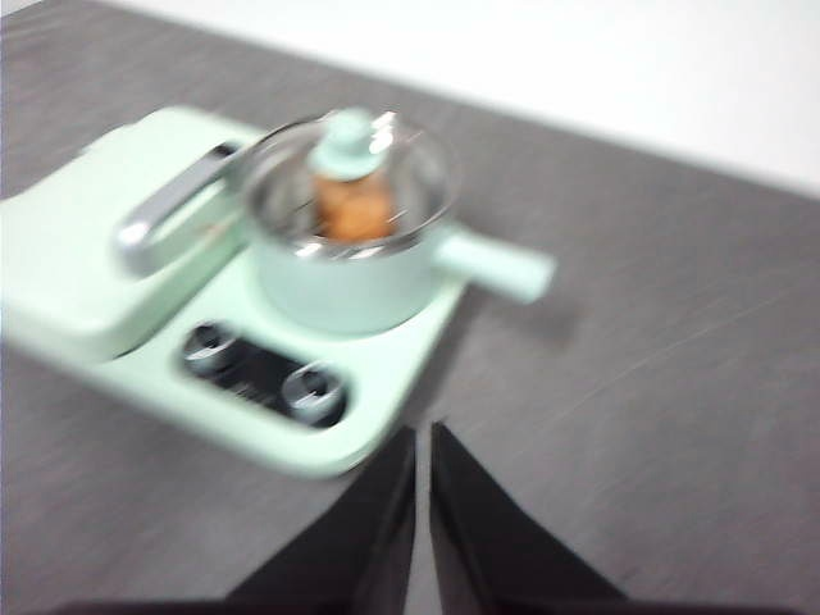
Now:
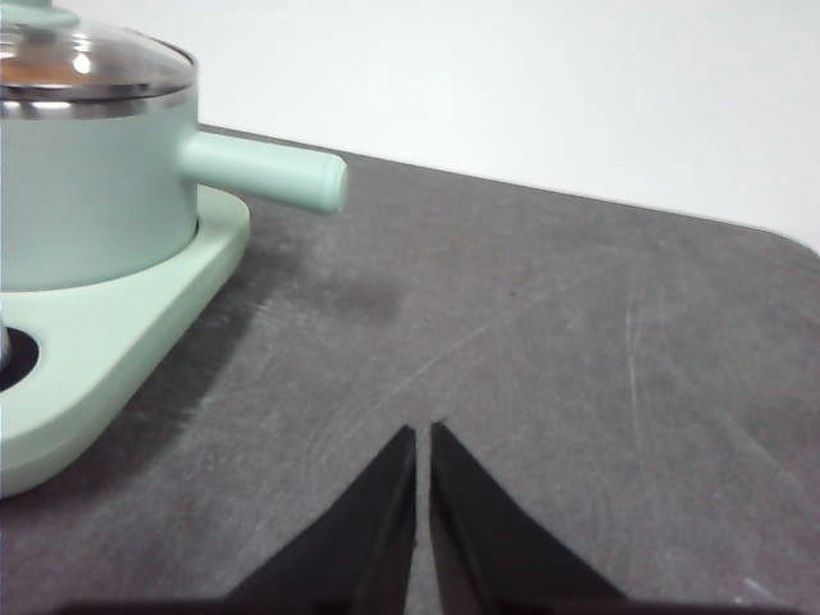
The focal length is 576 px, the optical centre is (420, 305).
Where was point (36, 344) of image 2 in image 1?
[355, 384]
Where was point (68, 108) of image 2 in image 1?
[377, 251]
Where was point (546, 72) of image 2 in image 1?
[783, 66]
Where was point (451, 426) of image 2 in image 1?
[597, 453]
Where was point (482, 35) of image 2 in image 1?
[719, 25]
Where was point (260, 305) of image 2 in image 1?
[472, 320]
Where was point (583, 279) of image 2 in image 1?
[757, 312]
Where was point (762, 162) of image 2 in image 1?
out of view
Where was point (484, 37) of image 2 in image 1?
[721, 27]
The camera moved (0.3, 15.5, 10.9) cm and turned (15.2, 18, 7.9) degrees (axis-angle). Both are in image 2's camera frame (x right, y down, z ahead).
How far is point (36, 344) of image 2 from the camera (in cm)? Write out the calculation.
Match in image 1: (355, 384)
Lens distortion: small
Corrected for the turn = (355, 384) rotated by (-15.2, -18, -7.9) degrees = (170, 590)
Shift in y = 590 - 344 = 246 px
Pixels from centre = 590 - 305 = 285 px
Depth = (focal length * move down - pixels from centre * move ahead) / shift = (576 * 15.5 - 285 * 10.9) / 246 = (8928 - 3106.5) / 246 = 5821.5 / 246 = 23.7 cm
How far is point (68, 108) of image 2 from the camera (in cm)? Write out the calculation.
Match in image 1: (377, 251)
Lens distortion: small
Corrected for the turn = (377, 251) rotated by (-15.2, -18, -7.9) degrees = (185, 428)
Shift in y = 428 - 108 = 320 px
Pixels from centre = 428 - 305 = 123 px
Depth = (focal length * move down - pixels from centre * move ahead) / shift = (576 * 15.5 - 123 * 10.9) / 320 = (8928 - 1340.7) / 320 = 7587.3 / 320 = 23.7 cm
